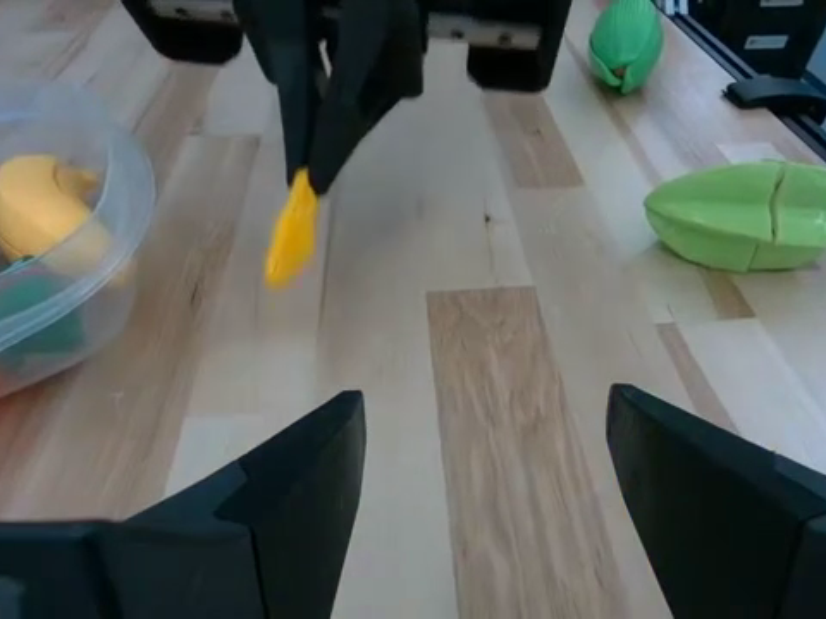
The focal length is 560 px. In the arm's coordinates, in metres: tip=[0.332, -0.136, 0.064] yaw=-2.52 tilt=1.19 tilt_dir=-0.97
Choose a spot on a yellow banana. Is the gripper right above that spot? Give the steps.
Yellow banana: at (40, 203)
Spot straight below the gripper: (458, 578)
Offset right in the picture ≈ -0.167 m
Offset up in the picture ≈ 0.127 m
Picture right, in the arm's axes = (cos(yaw), sin(yaw)) = (cos(-2.52), sin(-2.52)) = (-0.813, -0.582)
Picture up, in the arm's axes = (-sin(yaw), cos(yaw)) = (0.582, -0.813)
Move = offset right * picture right + offset up * picture up = -0.167 * (-0.813, -0.582) + 0.127 * (0.582, -0.813) = (0.210, -0.006) m
New position = tip + move = (0.332, -0.136) + (0.210, -0.006) = (0.542, -0.142) m
Distance to move = sqrt(0.210^2 + (-0.006)^2) = 0.210 m
Lined up (within 0.02 m)? 0.210 >= 0.02, so no
